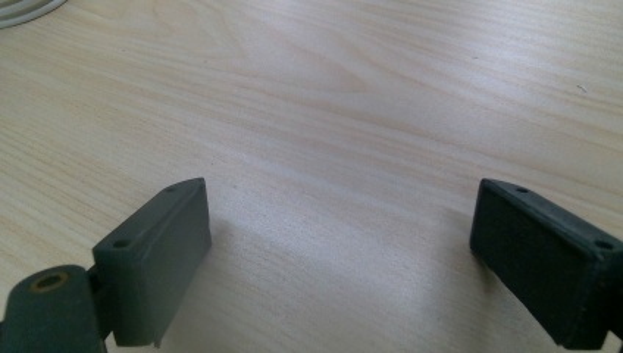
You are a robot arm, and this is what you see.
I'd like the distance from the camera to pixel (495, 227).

around 3.0 in

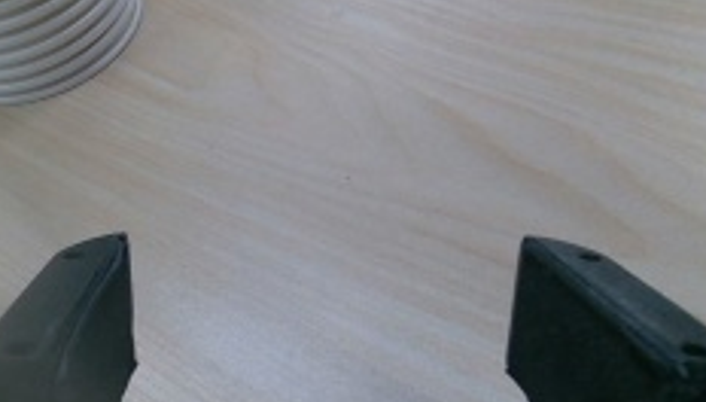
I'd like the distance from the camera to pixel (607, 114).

around 7.2 in

